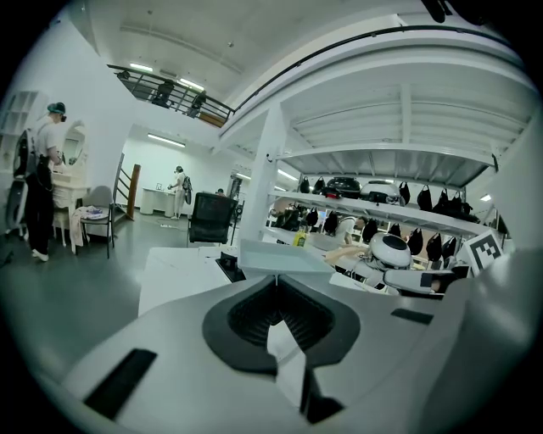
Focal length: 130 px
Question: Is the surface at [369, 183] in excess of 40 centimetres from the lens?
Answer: yes

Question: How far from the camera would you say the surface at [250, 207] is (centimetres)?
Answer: The depth is 147 centimetres.

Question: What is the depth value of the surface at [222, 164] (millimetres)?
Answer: 4443 millimetres.

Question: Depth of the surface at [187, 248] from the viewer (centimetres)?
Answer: About 47 centimetres from the camera.

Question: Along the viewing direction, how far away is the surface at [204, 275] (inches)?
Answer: Close to 12 inches.

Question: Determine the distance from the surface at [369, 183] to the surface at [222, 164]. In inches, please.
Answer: Best guess: 187 inches.

